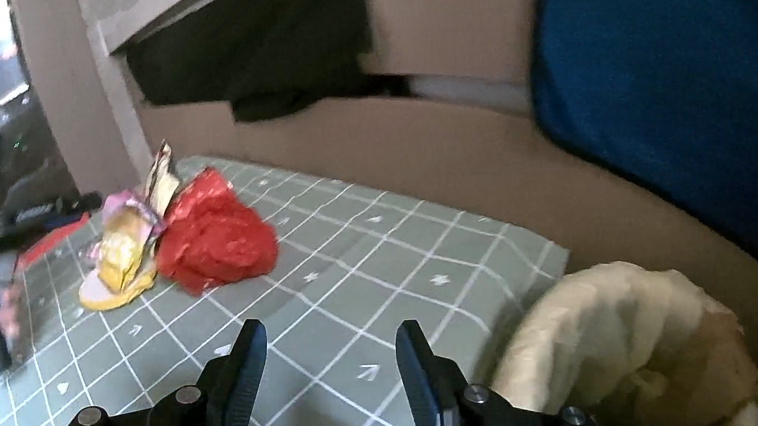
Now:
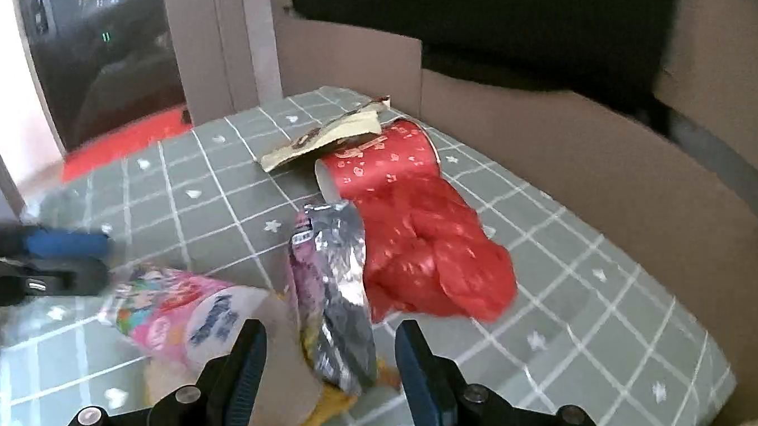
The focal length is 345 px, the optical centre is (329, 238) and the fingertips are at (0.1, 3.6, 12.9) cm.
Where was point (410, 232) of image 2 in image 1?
[195, 231]
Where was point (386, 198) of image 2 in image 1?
[187, 218]
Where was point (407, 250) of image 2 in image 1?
[194, 242]
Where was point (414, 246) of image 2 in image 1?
[197, 238]
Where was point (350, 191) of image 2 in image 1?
[171, 223]
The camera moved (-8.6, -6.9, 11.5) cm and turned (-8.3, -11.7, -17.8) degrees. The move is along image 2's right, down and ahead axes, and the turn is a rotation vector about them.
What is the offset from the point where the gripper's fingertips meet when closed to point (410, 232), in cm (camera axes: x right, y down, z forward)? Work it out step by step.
Match in image 1: (195, 231)
Lens distortion: too large to triangulate
Depth ≈ 17.8 cm
Right of the camera = (x - centre x) × depth / focal length = (410 - 329) × 17.8 / 345 = 4.2 cm
Down from the camera = (y - centre y) × depth / focal length = (232 - 238) × 17.8 / 345 = -0.3 cm
Offset = (right, down, depth) - fingertips = (4.2, -0.3, 17.8) - (0.1, 3.6, 12.9) = (4.1, -3.9, 4.9) cm
Between the fingers? no
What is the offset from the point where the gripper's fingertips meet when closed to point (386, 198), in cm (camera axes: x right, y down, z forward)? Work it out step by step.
Match in image 1: (187, 218)
Lens distortion: too large to triangulate
Depth ≈ 19.5 cm
Right of the camera = (x - centre x) × depth / focal length = (386 - 329) × 19.5 / 345 = 3.2 cm
Down from the camera = (y - centre y) × depth / focal length = (198 - 238) × 19.5 / 345 = -2.3 cm
Offset = (right, down, depth) - fingertips = (3.2, -2.3, 19.5) - (0.1, 3.6, 12.9) = (3.1, -5.9, 6.6) cm
Between the fingers? no
